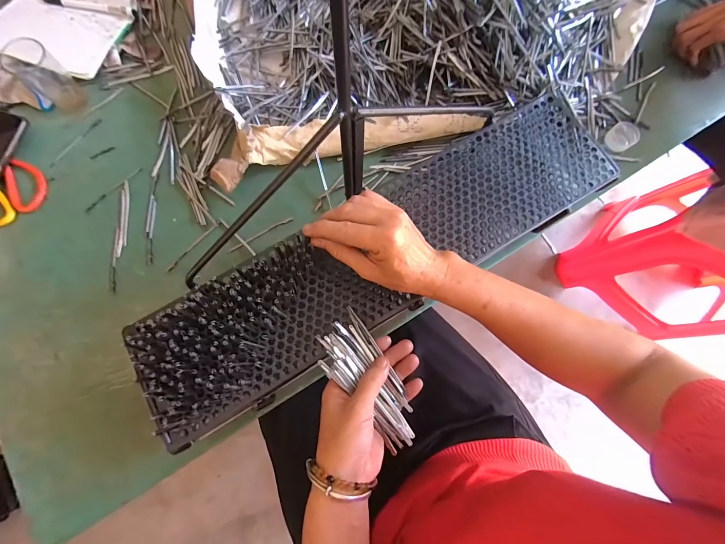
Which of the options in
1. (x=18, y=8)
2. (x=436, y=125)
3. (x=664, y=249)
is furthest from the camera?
(x=664, y=249)

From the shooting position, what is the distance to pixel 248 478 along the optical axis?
0.956 metres

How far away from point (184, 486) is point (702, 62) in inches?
59.20

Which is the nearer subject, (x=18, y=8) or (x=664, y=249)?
(x=18, y=8)

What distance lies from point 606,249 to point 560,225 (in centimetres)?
22.2

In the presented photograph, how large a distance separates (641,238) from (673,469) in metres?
0.827

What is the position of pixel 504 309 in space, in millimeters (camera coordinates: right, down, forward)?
(134, 35, 294)

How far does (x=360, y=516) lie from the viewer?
275 mm

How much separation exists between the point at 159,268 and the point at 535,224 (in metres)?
0.506

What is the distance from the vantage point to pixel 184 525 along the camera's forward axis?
0.888 metres

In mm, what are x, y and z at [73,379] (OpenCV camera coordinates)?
(-382, 142, 415)

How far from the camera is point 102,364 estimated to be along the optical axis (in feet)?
1.397

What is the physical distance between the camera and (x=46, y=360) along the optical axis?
16.20 inches

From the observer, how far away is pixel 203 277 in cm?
44.9

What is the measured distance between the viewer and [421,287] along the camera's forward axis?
0.969ft

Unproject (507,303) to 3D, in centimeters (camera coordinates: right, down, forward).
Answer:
(13.6, 3.0, 29.5)

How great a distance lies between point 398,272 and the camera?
0.280 metres

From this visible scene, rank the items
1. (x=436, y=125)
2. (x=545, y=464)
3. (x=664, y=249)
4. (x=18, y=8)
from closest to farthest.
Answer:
(x=545, y=464) → (x=436, y=125) → (x=18, y=8) → (x=664, y=249)

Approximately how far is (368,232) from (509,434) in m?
0.327

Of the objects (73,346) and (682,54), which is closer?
(73,346)

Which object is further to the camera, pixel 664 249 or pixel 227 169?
pixel 664 249

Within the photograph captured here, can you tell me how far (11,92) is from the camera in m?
0.498

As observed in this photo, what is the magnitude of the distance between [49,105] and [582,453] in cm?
146.9
